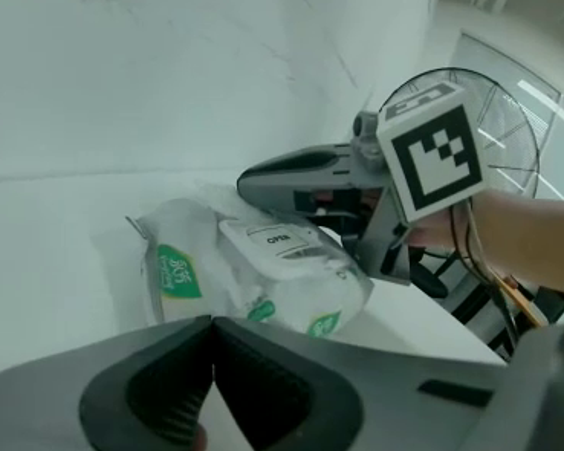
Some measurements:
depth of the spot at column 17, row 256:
8.4 centimeters
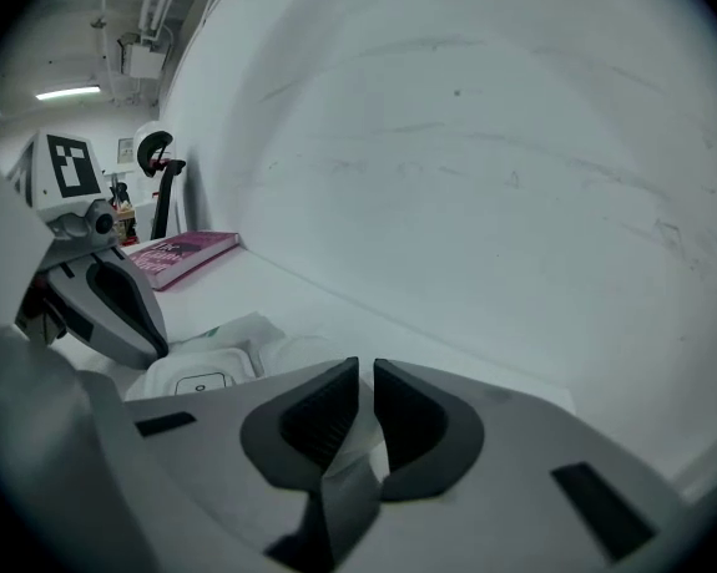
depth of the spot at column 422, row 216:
16.7 centimeters
